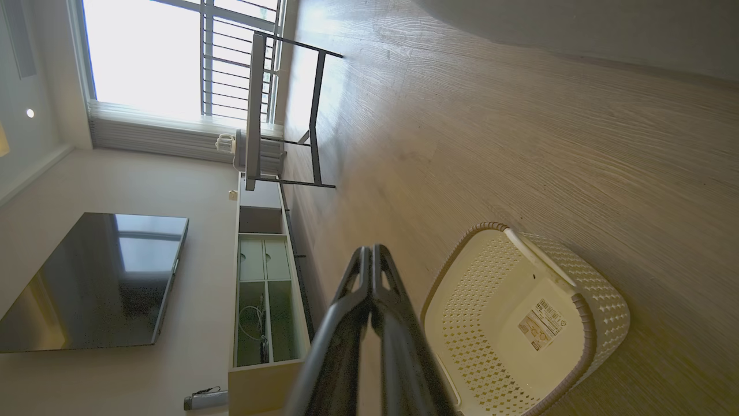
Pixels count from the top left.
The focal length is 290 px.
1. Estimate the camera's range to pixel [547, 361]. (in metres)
0.443
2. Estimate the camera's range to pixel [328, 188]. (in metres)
1.679
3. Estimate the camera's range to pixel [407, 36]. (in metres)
0.967
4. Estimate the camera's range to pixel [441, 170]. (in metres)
0.755
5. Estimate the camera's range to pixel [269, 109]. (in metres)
3.291
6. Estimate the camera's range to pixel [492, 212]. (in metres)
0.591
